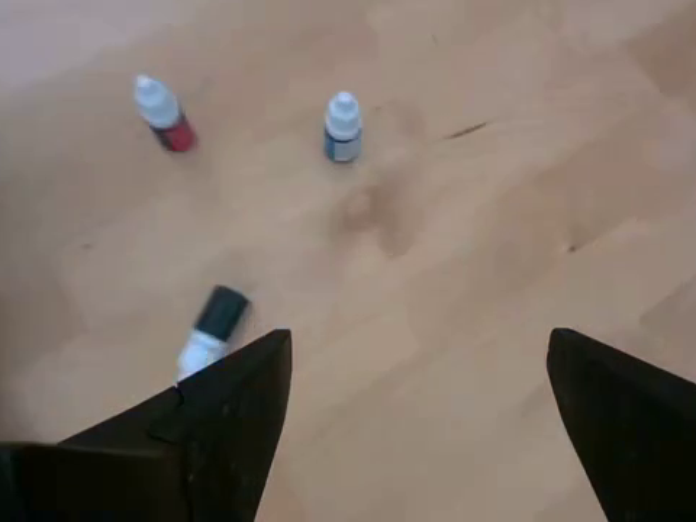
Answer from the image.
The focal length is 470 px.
distance camera to point (187, 254) ... 240 mm
distance camera to point (447, 152) ... 263 mm
distance camera to point (548, 456) ... 223 mm
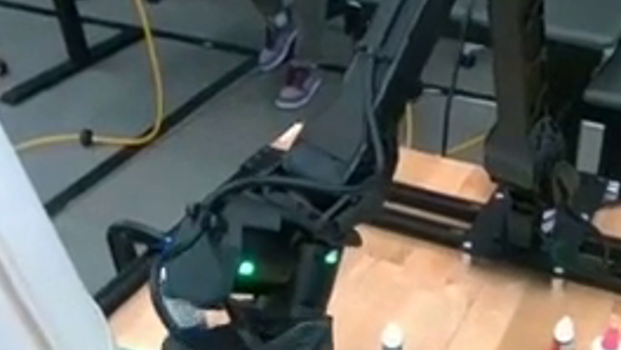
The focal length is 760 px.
distance camera to point (41, 257) ... 317 mm
distance camera to point (130, 116) ... 2992 mm
distance camera to point (219, 137) ... 2803 mm
